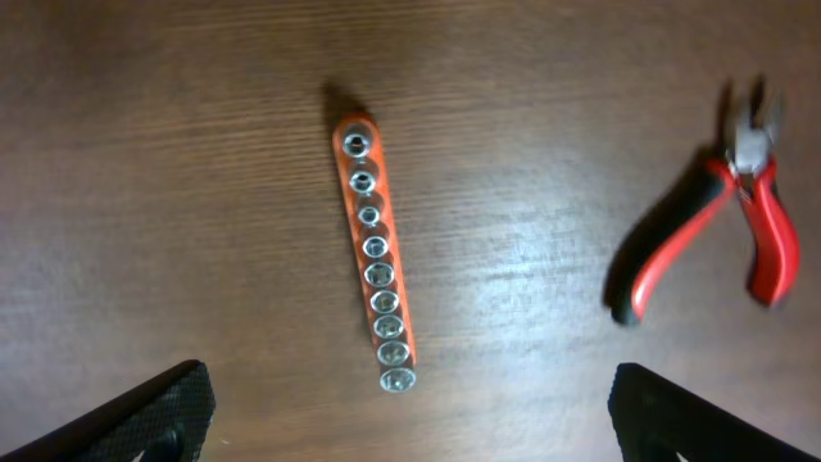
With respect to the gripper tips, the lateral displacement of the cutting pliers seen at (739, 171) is 13.1 cm right.
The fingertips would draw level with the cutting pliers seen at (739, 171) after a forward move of 8.7 cm.
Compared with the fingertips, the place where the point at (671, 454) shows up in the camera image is lower.
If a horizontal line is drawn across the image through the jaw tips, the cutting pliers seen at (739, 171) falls above it.
